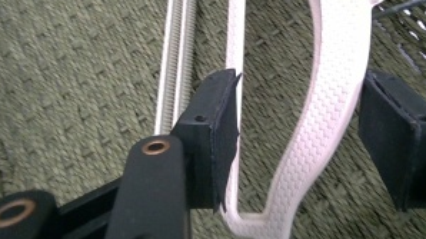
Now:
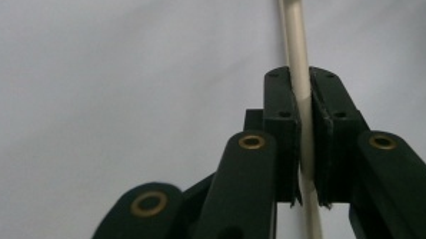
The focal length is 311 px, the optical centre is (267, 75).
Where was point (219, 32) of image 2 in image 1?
out of view
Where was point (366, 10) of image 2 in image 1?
out of view
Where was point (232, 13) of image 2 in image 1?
out of view
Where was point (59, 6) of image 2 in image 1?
out of view
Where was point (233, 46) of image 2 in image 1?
out of view
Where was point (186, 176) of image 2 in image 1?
out of view
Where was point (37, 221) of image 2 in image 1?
out of view
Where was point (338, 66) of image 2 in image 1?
out of view
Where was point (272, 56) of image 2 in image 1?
out of view
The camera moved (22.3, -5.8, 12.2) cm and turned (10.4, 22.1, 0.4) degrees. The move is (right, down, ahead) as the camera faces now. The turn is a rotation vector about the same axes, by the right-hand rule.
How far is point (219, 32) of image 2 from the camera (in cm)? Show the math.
Match in image 1: out of view, so can't triangulate
Depth ≈ 22.3 cm
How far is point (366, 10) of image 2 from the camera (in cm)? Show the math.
Match in image 1: out of view, so can't triangulate
Depth ≈ 28.1 cm
